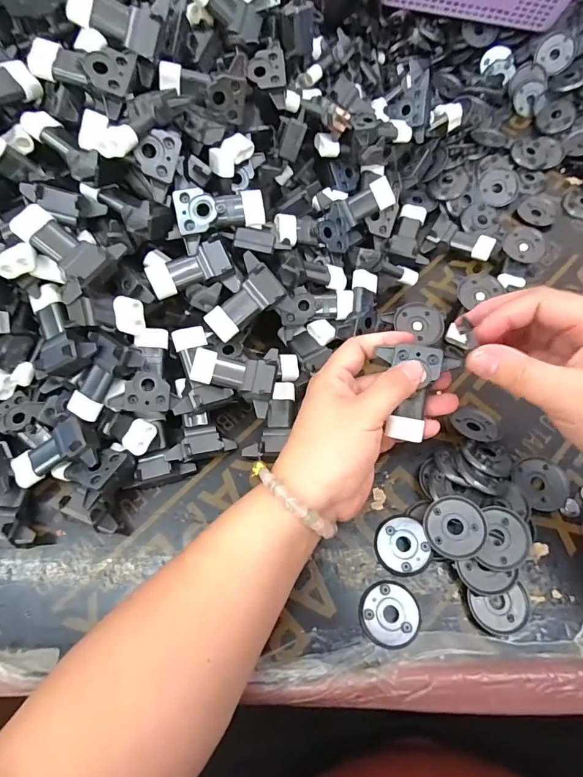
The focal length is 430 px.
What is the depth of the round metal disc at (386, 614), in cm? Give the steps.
Endpoints: (389, 580), (389, 649)
Real size ≈ 4.9 cm
Size in pixels = 649 - 580 = 69 px
Depth = focal length · real size / size in pixels = 430 · 4.9 / 69 = 30.5 cm
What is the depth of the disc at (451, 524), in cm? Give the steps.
Endpoints: (454, 495), (454, 561)
Real size ≈ 4.8 cm
Size in pixels = 561 - 495 = 66 px
Depth = focal length · real size / size in pixels = 430 · 4.8 / 66 = 31.3 cm
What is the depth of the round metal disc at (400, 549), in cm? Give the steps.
Endpoints: (403, 515), (403, 576)
Real size ≈ 4.5 cm
Size in pixels = 576 - 515 = 61 px
Depth = focal length · real size / size in pixels = 430 · 4.5 / 61 = 31.7 cm
